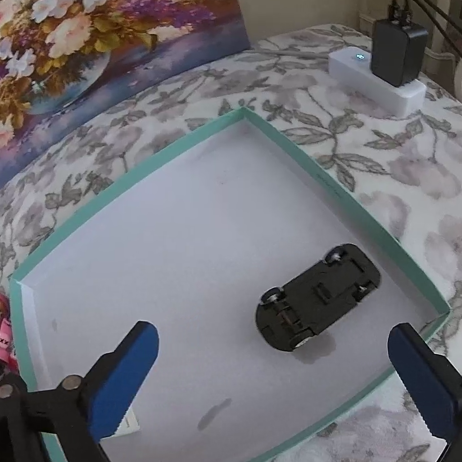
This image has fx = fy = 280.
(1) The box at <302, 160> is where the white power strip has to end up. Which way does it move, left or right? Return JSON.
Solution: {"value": "left"}
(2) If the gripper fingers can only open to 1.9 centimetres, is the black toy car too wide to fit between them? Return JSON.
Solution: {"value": true}
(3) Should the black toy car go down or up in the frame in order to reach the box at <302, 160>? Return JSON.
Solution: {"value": "up"}
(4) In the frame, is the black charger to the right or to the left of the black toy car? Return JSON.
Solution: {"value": "right"}
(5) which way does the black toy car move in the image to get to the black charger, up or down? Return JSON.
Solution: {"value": "up"}
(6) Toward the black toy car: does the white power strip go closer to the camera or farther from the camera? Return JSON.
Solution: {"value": "closer"}
